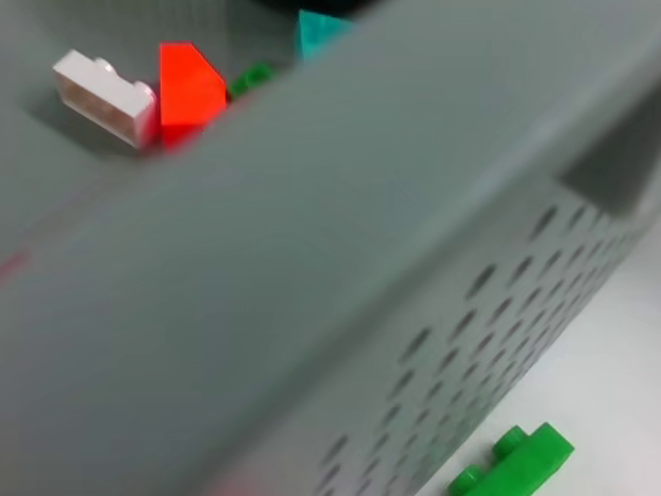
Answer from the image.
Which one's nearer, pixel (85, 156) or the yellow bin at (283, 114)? not in the image
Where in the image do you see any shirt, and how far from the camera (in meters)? not in the image
